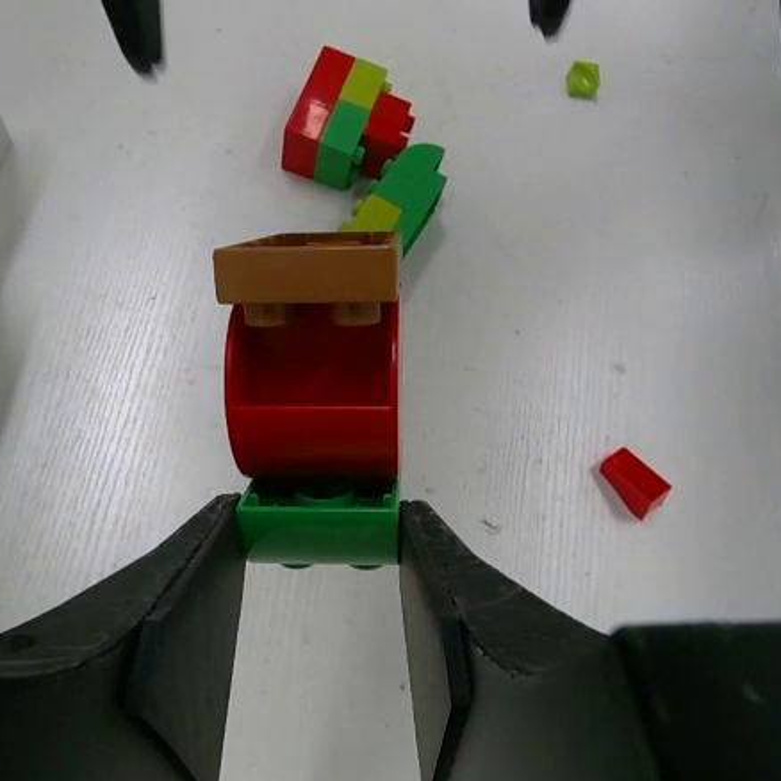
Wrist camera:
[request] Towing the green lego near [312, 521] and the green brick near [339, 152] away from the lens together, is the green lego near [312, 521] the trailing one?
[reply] Yes.
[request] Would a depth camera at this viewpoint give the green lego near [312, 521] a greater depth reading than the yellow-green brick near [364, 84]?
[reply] No.
